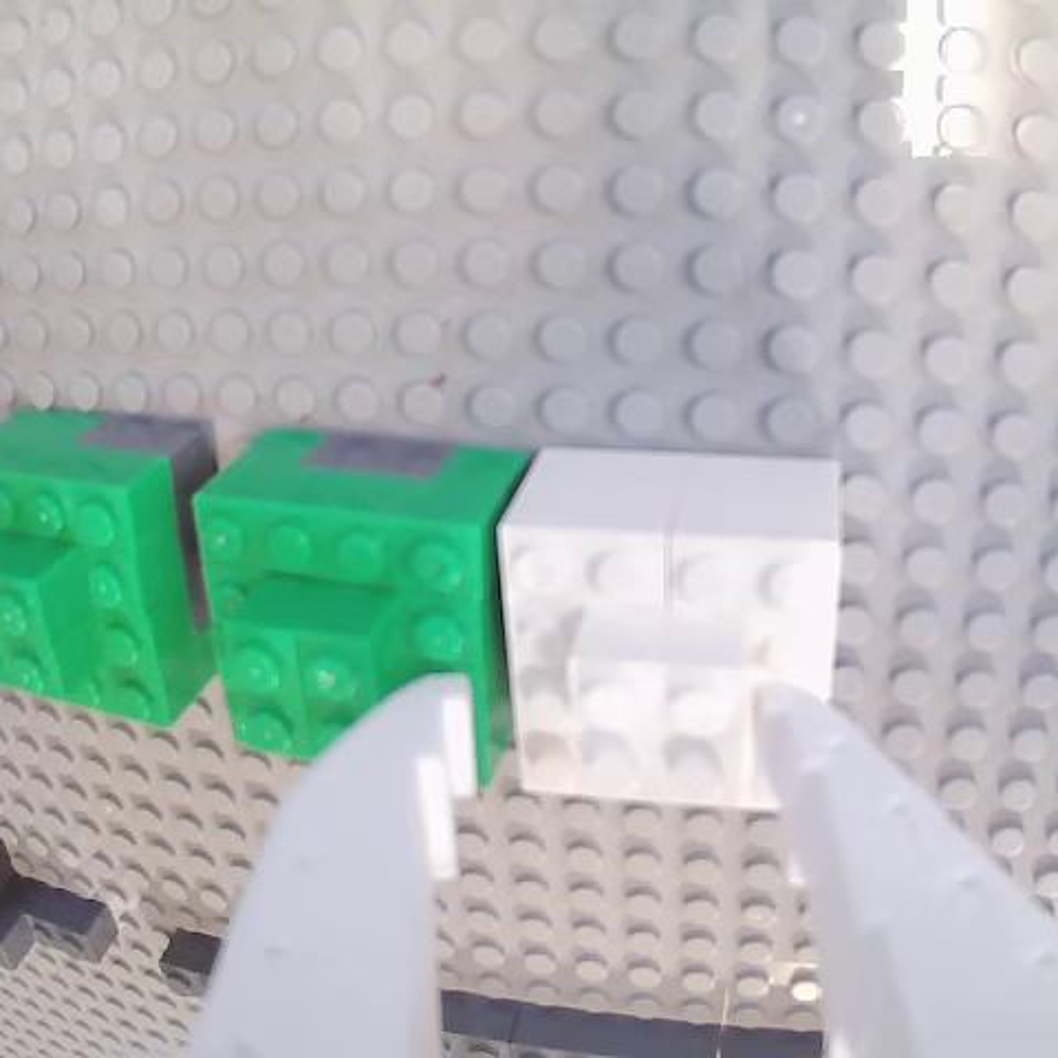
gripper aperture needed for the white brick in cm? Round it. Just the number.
3
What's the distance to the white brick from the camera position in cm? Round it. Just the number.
11
